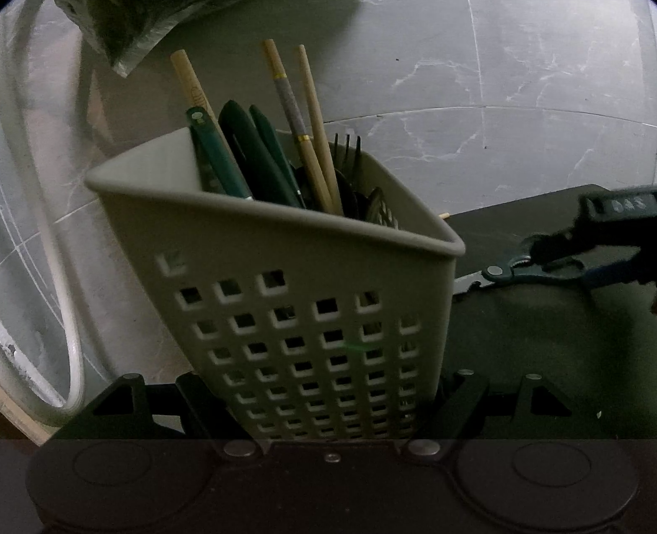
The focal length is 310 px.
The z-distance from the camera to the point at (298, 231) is 2.5 inches.
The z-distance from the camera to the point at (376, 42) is 10.5 inches.
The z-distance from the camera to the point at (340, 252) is 2.6 inches.
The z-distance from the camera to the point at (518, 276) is 10.0 inches.
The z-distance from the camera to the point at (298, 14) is 9.3 inches.
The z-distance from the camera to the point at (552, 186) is 16.6 inches.
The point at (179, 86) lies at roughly 9.6 inches from the camera.
